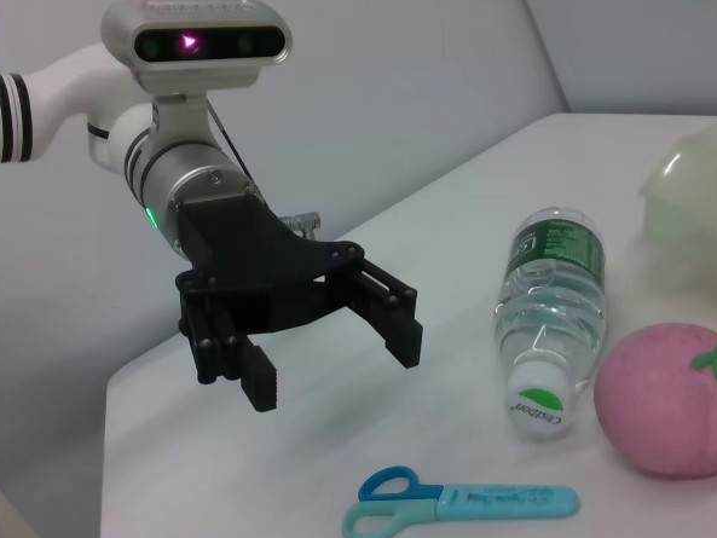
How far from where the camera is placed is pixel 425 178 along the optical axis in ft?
2.869

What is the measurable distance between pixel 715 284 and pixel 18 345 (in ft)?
2.146

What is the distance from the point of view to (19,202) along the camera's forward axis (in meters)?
0.736

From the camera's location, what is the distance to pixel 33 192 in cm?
74.0

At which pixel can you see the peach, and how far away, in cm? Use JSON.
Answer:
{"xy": [671, 398], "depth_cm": 29.3}

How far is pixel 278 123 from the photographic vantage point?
816 millimetres

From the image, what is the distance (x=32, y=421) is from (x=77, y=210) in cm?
23.0

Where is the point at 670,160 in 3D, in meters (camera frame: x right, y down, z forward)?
(0.200, -0.070, 0.472)

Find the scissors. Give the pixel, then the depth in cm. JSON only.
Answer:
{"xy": [457, 504], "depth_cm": 35.1}

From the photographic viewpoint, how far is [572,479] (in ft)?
1.122

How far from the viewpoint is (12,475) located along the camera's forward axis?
2.579 feet

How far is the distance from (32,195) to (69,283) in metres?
0.097

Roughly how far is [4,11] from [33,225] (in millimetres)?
206

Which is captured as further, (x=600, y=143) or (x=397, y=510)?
(x=600, y=143)

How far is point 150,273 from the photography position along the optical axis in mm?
798

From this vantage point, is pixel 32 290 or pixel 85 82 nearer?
pixel 85 82

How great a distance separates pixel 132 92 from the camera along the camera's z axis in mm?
520

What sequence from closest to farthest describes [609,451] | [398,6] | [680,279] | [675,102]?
[609,451]
[680,279]
[675,102]
[398,6]

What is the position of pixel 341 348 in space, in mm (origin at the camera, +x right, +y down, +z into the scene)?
(-13, 63, 580)
